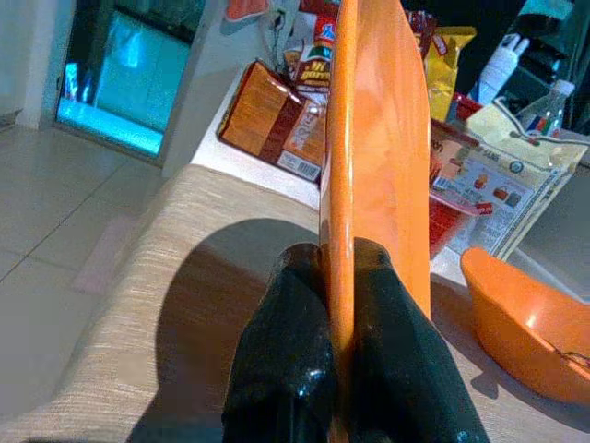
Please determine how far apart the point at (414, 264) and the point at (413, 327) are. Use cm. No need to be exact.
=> Roughly 18 cm.
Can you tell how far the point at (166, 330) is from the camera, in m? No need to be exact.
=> 0.20 m, roughly.
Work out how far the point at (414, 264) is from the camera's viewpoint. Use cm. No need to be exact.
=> It's 23 cm away.
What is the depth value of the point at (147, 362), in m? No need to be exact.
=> It's 0.18 m away.
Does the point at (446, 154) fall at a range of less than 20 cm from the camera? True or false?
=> false
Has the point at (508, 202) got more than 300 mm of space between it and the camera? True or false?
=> true
